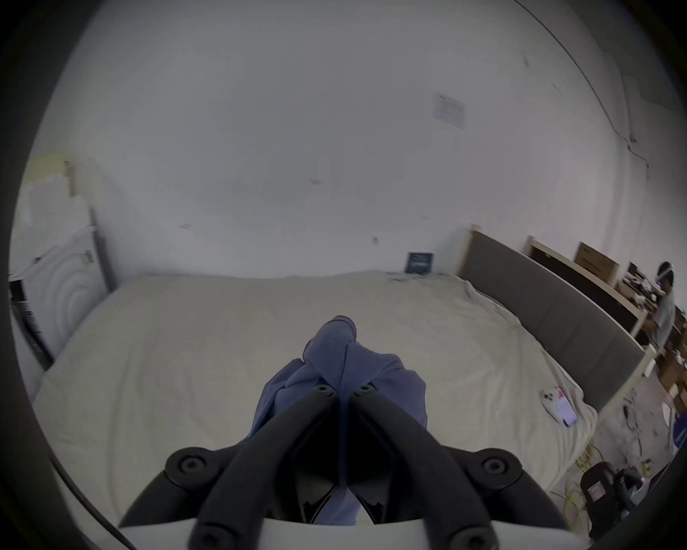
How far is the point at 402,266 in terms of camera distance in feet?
4.063

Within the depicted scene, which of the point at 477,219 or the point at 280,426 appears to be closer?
the point at 280,426

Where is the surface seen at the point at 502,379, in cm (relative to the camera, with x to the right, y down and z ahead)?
(52.0, 33.9, 54.0)

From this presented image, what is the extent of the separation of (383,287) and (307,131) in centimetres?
79.4

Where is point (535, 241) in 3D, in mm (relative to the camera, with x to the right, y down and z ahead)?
(1581, -283, 1342)

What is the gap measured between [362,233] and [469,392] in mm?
847

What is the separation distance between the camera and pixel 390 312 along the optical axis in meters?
0.846

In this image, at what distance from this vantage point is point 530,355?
23.89 inches

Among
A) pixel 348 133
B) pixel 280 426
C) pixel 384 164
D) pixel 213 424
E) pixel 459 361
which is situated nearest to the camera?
pixel 280 426

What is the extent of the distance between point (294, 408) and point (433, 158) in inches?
48.04

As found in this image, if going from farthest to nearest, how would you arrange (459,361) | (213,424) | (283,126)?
(283,126), (459,361), (213,424)

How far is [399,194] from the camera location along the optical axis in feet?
3.403

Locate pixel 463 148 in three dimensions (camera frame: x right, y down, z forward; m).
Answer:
(0.669, -0.711, 0.973)

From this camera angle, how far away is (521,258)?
79.5 cm

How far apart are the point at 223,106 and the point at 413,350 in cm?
123.1

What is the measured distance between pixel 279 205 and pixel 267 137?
0.315 m

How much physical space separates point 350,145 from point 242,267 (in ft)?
2.558

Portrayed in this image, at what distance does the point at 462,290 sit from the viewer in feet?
3.420

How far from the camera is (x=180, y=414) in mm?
358

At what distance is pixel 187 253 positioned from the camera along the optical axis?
0.921 metres

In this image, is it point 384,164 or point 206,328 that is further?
point 384,164

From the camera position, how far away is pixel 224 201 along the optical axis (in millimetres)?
868

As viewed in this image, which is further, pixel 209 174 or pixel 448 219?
pixel 448 219
